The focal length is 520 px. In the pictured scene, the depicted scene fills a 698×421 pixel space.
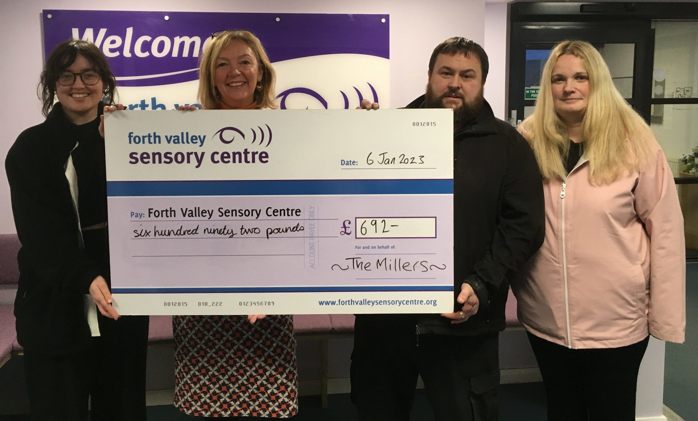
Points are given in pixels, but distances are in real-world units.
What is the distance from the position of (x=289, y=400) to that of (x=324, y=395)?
137 centimetres

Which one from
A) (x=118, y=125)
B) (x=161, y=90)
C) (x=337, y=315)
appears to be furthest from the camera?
(x=161, y=90)

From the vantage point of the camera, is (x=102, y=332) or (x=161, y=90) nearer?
(x=102, y=332)

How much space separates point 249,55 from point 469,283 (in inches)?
39.6

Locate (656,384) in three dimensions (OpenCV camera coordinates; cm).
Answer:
(159, 90, 267)

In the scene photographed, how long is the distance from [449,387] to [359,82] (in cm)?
243

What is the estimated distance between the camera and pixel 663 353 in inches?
103

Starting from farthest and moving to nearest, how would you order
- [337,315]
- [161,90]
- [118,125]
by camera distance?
[161,90] > [337,315] > [118,125]

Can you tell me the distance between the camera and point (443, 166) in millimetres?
1521

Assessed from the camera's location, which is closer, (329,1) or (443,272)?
(443,272)

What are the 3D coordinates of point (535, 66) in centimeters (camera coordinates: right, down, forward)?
(186, -144, 517)

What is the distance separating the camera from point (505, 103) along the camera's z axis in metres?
5.03

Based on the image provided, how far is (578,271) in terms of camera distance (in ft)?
5.60

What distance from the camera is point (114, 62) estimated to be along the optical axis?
3.38 meters

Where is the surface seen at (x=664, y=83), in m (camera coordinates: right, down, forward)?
(3.62, -1.46, 5.96)

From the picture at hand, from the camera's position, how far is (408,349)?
1.67 m

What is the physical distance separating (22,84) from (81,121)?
2183 mm

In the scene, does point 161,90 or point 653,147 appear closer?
point 653,147

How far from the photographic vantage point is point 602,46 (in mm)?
5438

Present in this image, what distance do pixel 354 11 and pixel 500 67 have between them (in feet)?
5.24

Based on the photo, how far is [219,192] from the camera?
1.55m

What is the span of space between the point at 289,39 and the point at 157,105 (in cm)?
99

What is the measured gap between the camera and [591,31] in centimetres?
529
